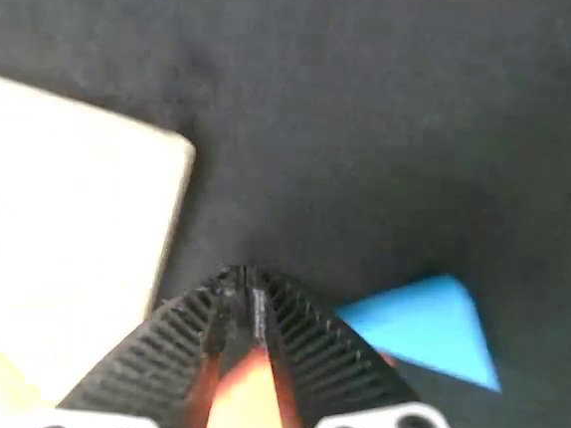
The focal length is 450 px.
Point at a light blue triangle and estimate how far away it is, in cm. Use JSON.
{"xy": [424, 325], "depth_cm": 12.0}
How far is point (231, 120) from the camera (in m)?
0.108
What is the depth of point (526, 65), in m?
0.101
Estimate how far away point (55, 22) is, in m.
0.099
